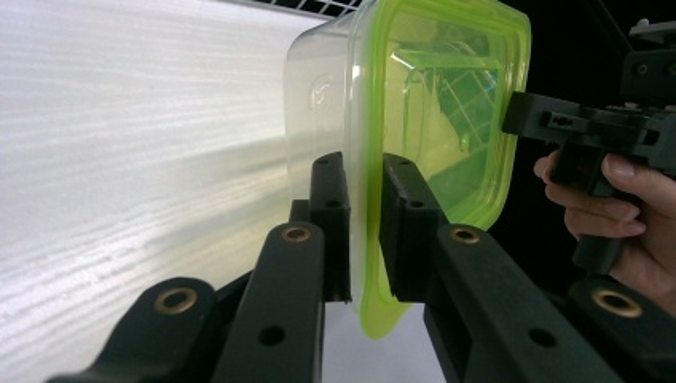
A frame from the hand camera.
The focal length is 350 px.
From where this photo was taken, how far away is the point at (544, 120)? A rough figure will do.
Answer: 19 cm
Which one is farther, camera-wise: the point at (42, 297) or the point at (405, 334)?
Answer: the point at (405, 334)
Between the point at (456, 339) and the point at (115, 136), which is at greater depth?
Answer: the point at (115, 136)
What is the direct line distance between the point at (115, 136) and the point at (405, 334)? A rough figure will do.
Answer: 40 cm
distance from the point at (42, 297) to the point at (544, 120)? A rough figure will do.
Answer: 34 cm
How far is the point at (233, 102) from me, looking through this camera? A rough figure will do.
Answer: 37 cm
